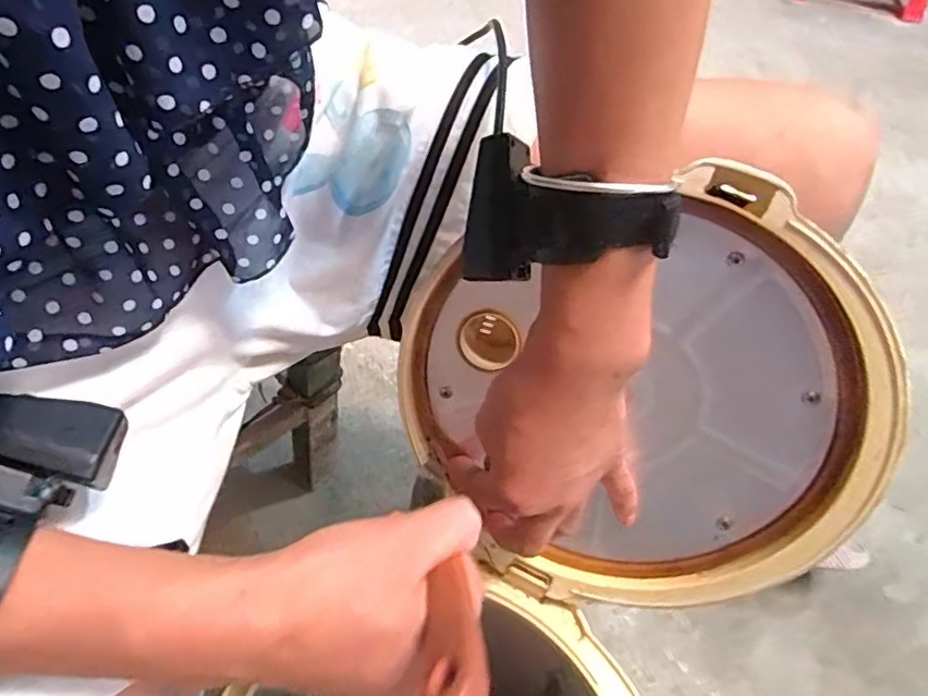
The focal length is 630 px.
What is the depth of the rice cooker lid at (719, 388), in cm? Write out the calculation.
Opposite edges: (397, 382), (908, 382)
True size: about 30.1 cm
Apparent size = 908 - 397 = 511 px
Depth = focal length * true size / apparent size = 630 * 30.1 / 511 = 37.1 cm
